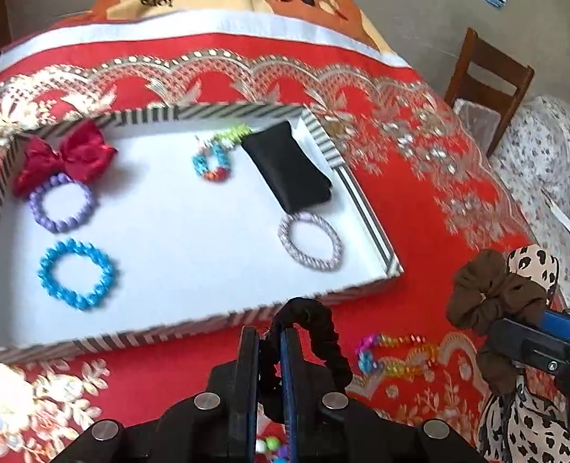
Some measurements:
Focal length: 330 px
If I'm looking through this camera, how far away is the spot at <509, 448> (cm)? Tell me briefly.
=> The range from the camera to the spot at <509, 448> is 11.5 centimetres.
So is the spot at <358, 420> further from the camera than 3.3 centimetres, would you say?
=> yes
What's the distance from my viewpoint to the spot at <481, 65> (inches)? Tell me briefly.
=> Relative to the camera, the spot at <481, 65> sits at a depth of 32.6 inches.
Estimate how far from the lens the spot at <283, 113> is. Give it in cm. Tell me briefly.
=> The z-distance from the camera to the spot at <283, 113> is 36.5 centimetres.
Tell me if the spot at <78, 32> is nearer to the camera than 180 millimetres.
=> no
